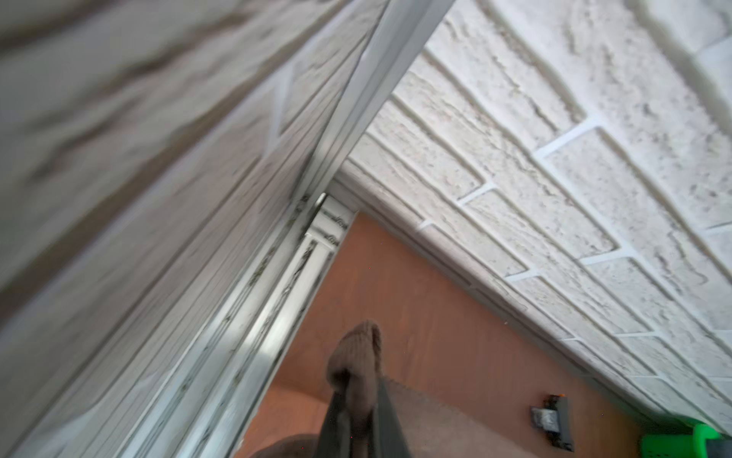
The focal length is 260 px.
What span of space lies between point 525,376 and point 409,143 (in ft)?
1.391

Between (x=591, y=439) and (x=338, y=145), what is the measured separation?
0.654 m

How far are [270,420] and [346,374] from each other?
22.6 centimetres

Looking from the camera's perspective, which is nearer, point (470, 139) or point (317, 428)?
point (470, 139)

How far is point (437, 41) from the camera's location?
193 millimetres

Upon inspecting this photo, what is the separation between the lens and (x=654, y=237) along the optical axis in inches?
9.53

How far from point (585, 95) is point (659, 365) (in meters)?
0.457

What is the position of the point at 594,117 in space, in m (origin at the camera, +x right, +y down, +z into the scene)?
(0.174, -0.081, 0.191)

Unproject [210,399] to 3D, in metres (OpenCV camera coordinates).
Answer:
(-0.150, 0.154, 0.255)

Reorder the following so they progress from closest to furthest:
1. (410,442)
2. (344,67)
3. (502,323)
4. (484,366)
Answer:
1. (410,442)
2. (344,67)
3. (484,366)
4. (502,323)

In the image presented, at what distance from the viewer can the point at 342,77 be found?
0.623 ft

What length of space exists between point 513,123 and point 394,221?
185 mm

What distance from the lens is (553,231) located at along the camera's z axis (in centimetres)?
28.0

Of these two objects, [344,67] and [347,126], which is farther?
[347,126]

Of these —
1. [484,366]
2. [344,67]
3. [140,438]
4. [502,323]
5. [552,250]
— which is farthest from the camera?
[502,323]

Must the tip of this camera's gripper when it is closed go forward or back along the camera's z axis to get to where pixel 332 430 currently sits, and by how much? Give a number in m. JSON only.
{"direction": "back", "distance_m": 0.030}

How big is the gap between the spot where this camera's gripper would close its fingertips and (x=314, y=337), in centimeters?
21.6

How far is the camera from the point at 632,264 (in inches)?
10.71

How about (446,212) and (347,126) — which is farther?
(446,212)

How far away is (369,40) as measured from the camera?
191mm

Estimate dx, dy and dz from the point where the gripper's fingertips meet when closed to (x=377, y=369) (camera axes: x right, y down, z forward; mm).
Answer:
(5, -8, -10)

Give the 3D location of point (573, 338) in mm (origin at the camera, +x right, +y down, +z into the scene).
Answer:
(342, 156, 410)

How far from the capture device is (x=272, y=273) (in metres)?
0.321

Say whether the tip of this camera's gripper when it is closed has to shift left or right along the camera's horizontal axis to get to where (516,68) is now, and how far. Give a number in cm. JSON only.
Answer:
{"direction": "right", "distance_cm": 11.4}

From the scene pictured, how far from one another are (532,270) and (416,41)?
29.3cm

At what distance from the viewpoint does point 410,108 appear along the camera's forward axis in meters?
0.240

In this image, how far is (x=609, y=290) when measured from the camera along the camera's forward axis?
31.3cm
